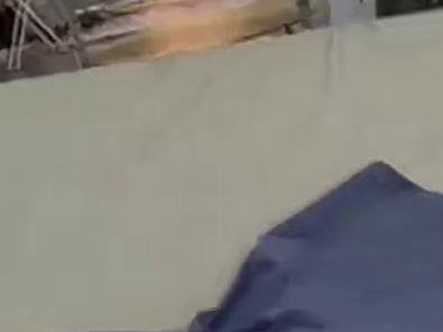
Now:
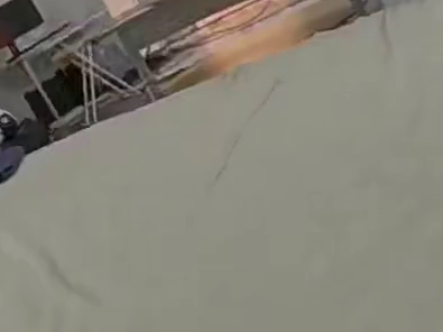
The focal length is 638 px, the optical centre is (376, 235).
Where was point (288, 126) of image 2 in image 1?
[211, 133]
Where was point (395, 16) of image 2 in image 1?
[343, 37]
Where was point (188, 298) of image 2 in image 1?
[71, 311]
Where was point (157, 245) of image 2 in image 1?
[48, 238]
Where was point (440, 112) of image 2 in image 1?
[373, 157]
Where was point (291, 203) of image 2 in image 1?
[198, 225]
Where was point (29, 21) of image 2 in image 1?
out of view
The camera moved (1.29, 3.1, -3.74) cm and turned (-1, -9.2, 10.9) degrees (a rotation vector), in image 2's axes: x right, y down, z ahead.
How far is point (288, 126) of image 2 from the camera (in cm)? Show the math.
In image 1: (211, 133)
Lens distortion: too large to triangulate
Estimated depth ≈ 74.5 cm
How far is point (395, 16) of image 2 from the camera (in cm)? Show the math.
In image 1: (343, 37)
Lens distortion: too large to triangulate
Estimated depth ≈ 100.8 cm
